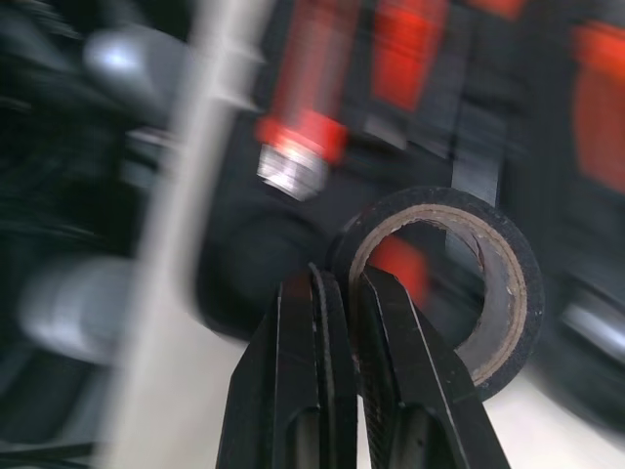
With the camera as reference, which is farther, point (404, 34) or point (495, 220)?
point (404, 34)

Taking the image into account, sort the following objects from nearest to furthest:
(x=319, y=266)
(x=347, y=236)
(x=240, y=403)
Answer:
(x=240, y=403) < (x=347, y=236) < (x=319, y=266)

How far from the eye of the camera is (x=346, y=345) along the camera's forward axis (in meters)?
0.064

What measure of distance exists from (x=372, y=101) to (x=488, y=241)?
110 millimetres

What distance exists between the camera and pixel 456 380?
2.40 inches

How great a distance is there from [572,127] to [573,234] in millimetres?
48

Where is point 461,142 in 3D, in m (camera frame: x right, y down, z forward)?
(0.066, -0.042, 0.170)

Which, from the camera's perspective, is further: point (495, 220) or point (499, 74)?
point (499, 74)

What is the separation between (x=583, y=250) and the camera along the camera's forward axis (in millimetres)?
147

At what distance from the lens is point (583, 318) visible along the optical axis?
0.460 ft

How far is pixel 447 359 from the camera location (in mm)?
64

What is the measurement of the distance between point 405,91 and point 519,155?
58mm

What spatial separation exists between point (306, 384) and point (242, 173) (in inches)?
5.16

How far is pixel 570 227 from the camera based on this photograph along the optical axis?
5.93 inches

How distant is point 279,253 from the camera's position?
163 mm

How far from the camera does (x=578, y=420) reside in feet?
0.448

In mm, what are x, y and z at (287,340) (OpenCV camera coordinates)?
(-4, 17, 65)

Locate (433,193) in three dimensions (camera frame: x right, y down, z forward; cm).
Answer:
(2.9, -1.0, 9.2)

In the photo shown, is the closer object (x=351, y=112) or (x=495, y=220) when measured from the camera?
(x=495, y=220)

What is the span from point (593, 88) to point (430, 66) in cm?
7.0

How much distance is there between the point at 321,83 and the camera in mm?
182

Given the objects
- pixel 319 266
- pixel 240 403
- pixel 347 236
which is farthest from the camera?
pixel 319 266
